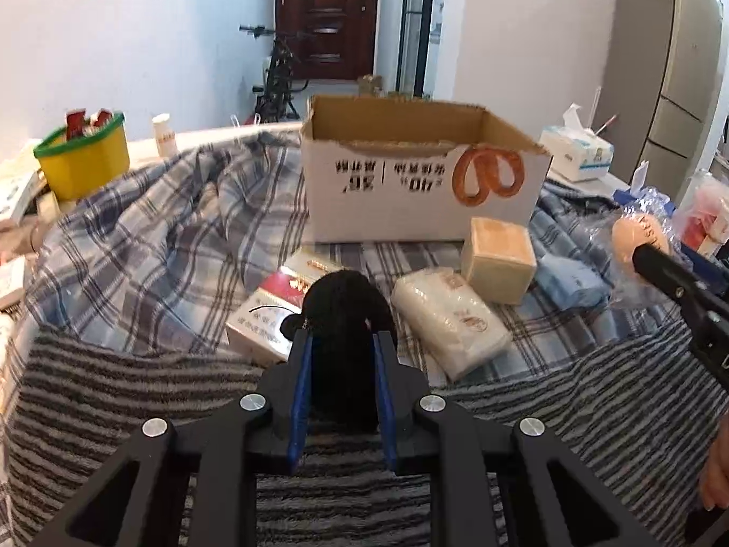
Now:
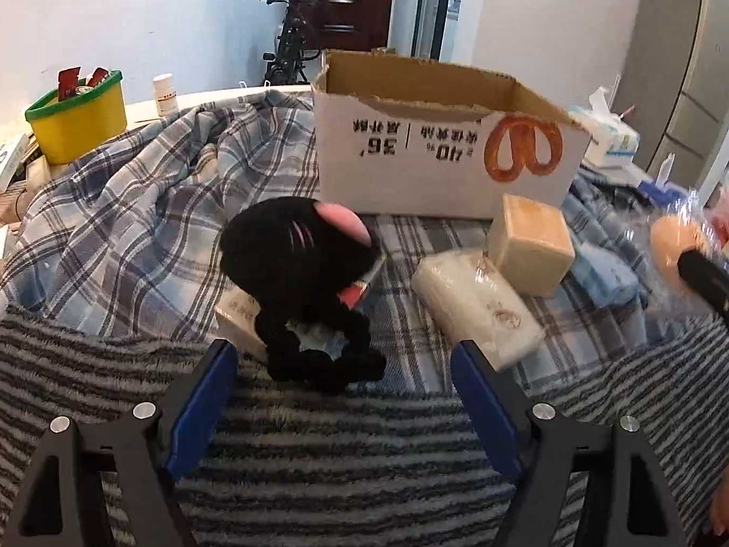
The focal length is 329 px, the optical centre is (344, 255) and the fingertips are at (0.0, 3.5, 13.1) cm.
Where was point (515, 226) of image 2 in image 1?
[480, 245]
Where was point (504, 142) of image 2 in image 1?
[469, 171]
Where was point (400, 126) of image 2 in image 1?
[376, 164]
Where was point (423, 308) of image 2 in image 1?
[401, 320]
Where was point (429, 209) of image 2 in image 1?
[407, 234]
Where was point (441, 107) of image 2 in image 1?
[411, 145]
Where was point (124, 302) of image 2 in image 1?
[144, 323]
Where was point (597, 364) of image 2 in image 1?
[567, 361]
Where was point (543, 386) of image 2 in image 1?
[512, 380]
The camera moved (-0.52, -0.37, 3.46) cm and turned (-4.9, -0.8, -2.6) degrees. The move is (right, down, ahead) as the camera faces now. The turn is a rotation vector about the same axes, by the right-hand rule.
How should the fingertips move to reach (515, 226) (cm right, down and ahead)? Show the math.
Same point in image 1: (480, 245)
Lens distortion: too large to triangulate
Estimated depth ≈ 18.6 cm
Right of the camera ≈ 10.7 cm
Down from the camera ≈ -1.8 cm
Offset = (right, down, depth) − fingertips = (10.7, -1.8, 18.6) − (0.0, 3.5, 13.1) = (10.7, -5.3, 5.5) cm
Between the fingers? no
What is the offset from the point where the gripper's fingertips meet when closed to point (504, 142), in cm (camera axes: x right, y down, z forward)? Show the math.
Same point in image 1: (469, 171)
Lens distortion: too large to triangulate
Estimated depth ≈ 20.1 cm
Right of the camera ≈ 11.2 cm
Down from the camera ≈ -7.9 cm
Offset = (right, down, depth) − fingertips = (11.2, -7.9, 20.1) − (0.0, 3.5, 13.1) = (11.2, -11.4, 7.0) cm
Between the fingers? no
